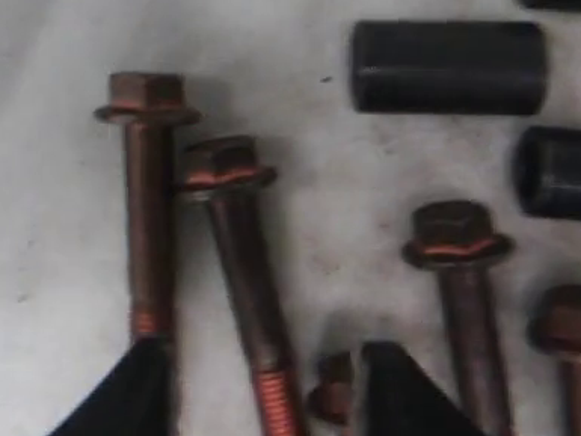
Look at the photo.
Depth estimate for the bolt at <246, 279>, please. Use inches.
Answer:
5.7 in
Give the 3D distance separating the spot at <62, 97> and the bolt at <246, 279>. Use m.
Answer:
0.053 m
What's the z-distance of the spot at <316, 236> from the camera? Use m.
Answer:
0.154 m
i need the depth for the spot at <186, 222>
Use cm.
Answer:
15.3 cm
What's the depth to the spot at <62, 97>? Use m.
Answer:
0.149 m
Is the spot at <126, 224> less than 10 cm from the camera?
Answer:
no
